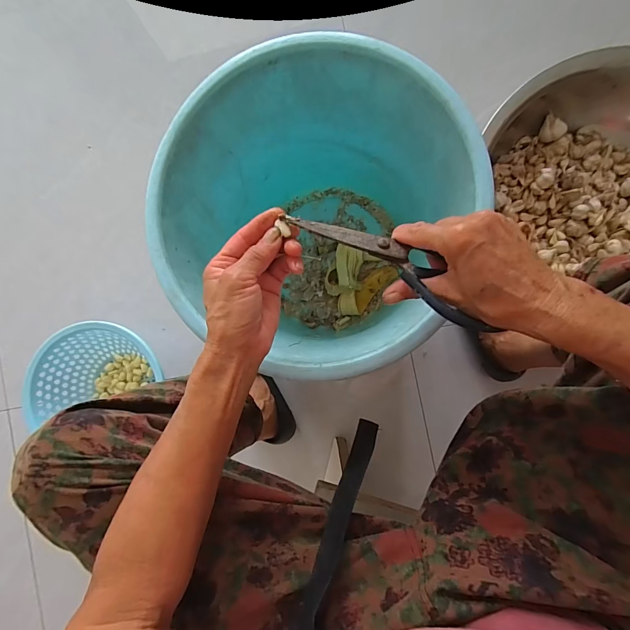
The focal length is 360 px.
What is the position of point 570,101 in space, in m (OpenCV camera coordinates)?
(0.446, -0.373, 0.632)

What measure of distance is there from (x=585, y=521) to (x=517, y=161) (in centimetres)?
51.4

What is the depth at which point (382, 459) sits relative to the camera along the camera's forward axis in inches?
25.49

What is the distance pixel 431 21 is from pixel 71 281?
2.688 ft

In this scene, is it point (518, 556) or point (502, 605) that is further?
point (518, 556)

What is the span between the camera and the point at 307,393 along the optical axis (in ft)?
2.19

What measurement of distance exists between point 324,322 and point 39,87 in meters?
0.69

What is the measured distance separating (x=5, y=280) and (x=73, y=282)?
12.9 cm

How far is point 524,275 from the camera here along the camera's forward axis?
23.9 centimetres

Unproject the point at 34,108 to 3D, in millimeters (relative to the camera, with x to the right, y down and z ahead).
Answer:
(-525, -386, 677)

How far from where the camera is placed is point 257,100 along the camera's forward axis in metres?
0.41

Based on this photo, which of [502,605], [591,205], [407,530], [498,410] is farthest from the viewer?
[591,205]

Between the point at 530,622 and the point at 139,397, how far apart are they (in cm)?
36.9

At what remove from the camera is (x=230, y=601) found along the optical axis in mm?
291

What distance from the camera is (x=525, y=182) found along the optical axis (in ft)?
1.89

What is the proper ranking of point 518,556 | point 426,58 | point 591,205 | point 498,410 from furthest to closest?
point 426,58
point 591,205
point 498,410
point 518,556

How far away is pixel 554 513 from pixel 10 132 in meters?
1.02

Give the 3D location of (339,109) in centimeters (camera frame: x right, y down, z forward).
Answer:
(3.0, -25.3, 44.4)

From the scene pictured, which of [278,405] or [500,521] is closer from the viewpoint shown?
[500,521]

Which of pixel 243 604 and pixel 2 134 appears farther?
pixel 2 134

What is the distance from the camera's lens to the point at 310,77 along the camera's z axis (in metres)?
0.40

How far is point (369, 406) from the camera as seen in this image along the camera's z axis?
666 millimetres

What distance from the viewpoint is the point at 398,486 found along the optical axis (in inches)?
24.85
